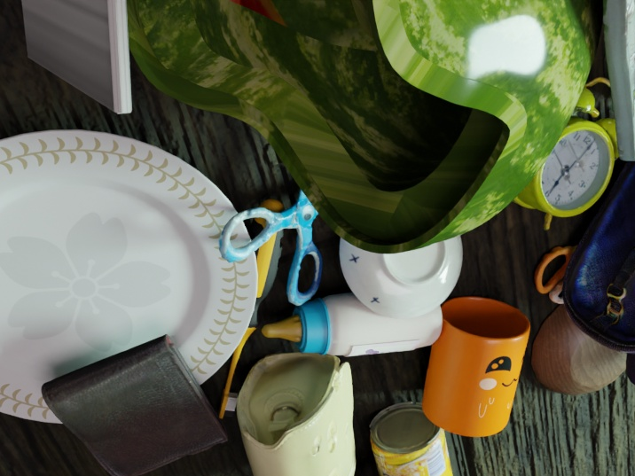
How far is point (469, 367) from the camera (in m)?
0.674
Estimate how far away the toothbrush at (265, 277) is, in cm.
63.1
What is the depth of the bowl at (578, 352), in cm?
77.4
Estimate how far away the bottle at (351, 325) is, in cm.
65.3
